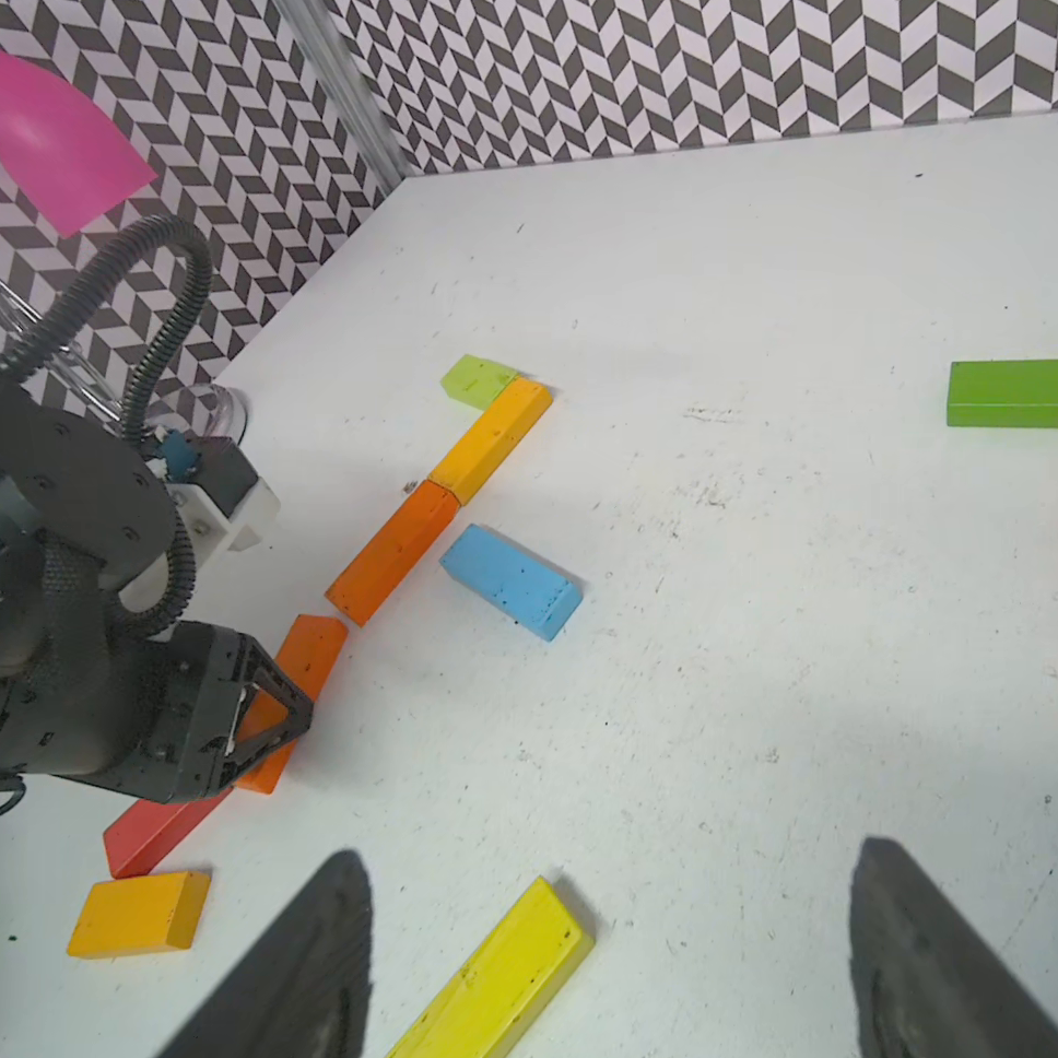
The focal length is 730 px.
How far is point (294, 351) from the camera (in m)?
0.653
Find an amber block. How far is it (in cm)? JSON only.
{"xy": [491, 438], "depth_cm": 45.7}
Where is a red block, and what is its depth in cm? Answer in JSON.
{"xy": [160, 830], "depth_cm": 35.8}
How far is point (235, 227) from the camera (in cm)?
77.2
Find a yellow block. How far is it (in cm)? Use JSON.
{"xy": [491, 988], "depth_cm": 26.2}
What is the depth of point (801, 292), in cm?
46.1
